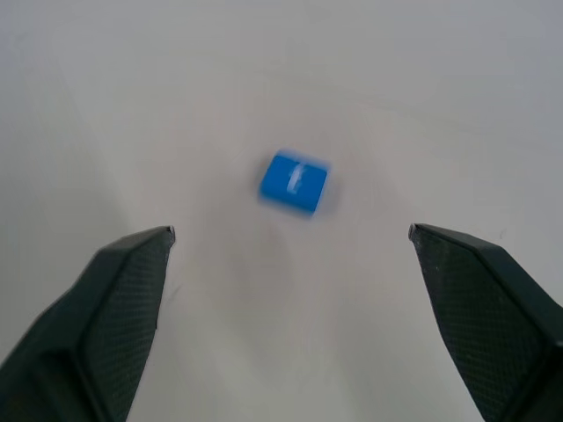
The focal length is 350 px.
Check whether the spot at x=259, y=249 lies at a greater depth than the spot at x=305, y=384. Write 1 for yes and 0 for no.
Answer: 1
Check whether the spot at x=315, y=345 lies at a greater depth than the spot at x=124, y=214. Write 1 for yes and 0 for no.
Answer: 0
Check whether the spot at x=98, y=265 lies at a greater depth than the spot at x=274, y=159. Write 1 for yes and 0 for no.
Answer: 0
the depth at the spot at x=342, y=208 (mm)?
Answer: 192
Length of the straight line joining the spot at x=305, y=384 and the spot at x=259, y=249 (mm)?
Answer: 66
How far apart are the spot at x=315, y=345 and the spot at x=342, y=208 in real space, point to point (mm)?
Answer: 77
